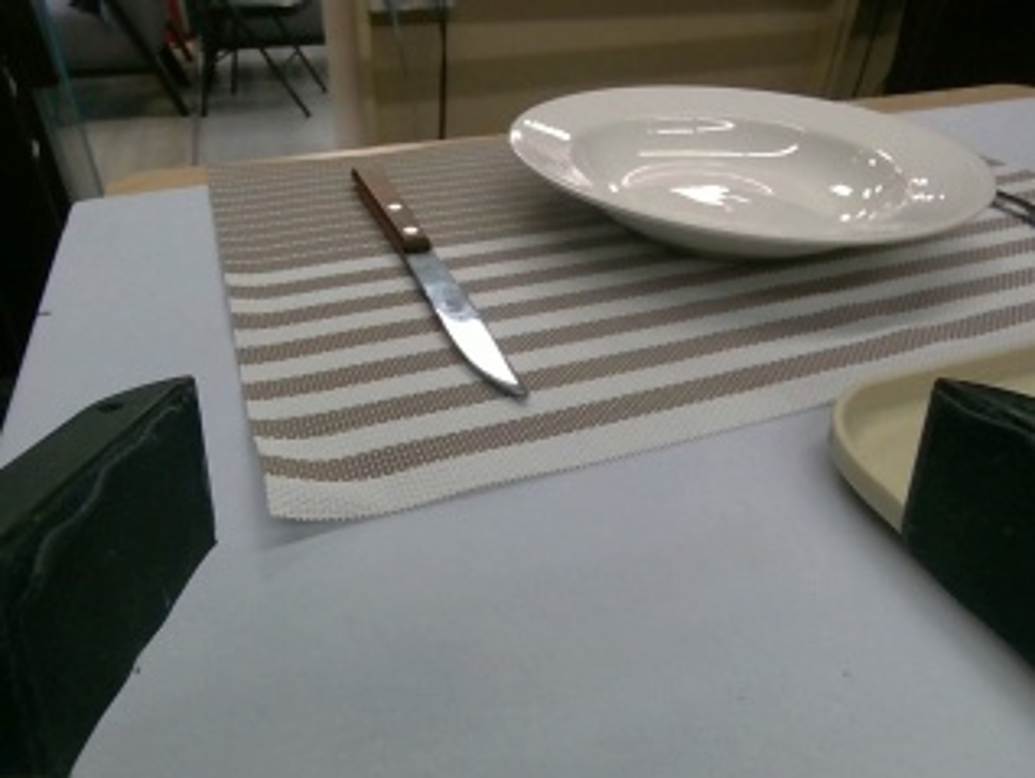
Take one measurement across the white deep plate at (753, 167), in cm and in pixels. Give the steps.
True size ≈ 19.6 cm
Edge pixels: (520, 157), (994, 189)
Size in the image = √((994 − 520)² + (189 − 157)²) = 475 px
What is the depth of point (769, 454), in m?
0.21
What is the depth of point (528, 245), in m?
0.32
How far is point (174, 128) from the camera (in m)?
2.83
